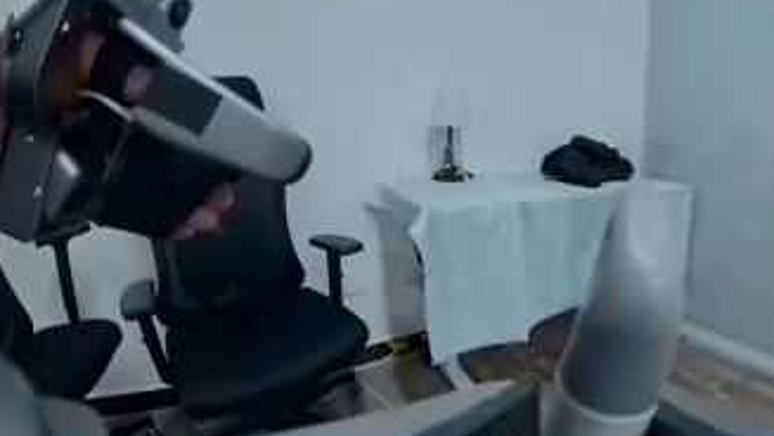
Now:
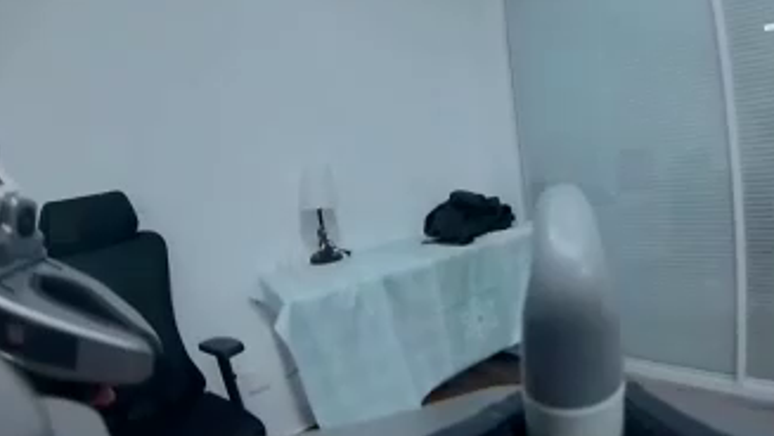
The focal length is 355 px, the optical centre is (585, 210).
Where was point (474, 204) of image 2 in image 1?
[598, 151]
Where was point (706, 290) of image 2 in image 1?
out of view
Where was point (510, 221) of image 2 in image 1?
[629, 174]
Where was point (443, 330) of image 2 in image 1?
[562, 266]
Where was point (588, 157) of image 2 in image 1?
[719, 127]
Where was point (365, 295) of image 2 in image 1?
[502, 214]
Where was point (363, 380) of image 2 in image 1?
[478, 300]
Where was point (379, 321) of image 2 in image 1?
[507, 244]
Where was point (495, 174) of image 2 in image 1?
[620, 126]
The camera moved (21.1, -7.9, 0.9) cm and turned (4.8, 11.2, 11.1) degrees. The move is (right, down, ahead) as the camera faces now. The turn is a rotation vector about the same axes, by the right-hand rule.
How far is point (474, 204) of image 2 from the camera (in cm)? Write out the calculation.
Match in image 1: (598, 151)
Lens distortion: small
Without the rotation = (598, 151) rotated by (-4.8, -11.2, -11.1) degrees = (520, 186)
Disparity in x = 520 - 474 = 46 px
Pixels from centre = 520 - 585 = -65 px
Depth = (focal length × move right - pixels from centre × move ahead) / disparity = (355 × 21.1 - (-65) × 0.9) / 46 = (7490.5 - (-58.5)) / 46 = 7549 / 46 = 164.1 cm
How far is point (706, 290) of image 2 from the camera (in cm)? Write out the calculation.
Match in image 1: out of view, so can't triangulate
Depth by eye ≈ 138.8 cm
